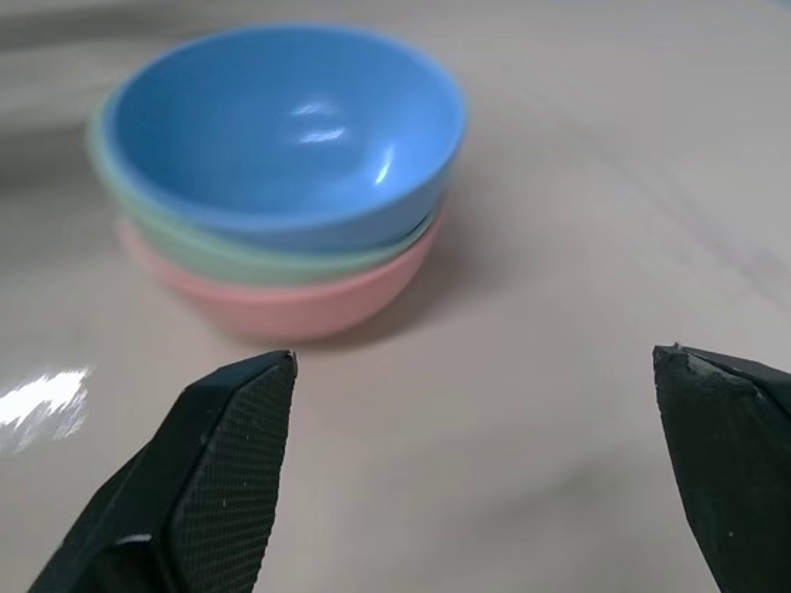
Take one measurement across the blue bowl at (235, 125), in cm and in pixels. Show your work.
True size ~ 13.0 cm
Endpoints: (108, 104), (451, 162)
Size in pixels = sqrt((451 - 108)**2 + (162 - 104)**2) = 348 px
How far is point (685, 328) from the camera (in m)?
0.271
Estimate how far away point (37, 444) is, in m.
0.208
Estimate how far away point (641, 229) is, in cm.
32.0
